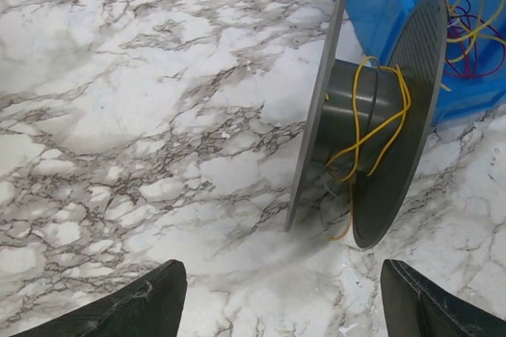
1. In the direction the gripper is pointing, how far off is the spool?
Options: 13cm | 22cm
13cm
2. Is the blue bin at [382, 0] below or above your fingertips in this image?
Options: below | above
above
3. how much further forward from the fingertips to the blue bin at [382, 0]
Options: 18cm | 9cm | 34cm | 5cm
34cm
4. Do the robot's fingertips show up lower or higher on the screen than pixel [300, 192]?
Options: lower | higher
lower
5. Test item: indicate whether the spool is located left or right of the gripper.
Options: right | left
right
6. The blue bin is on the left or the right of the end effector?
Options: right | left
right
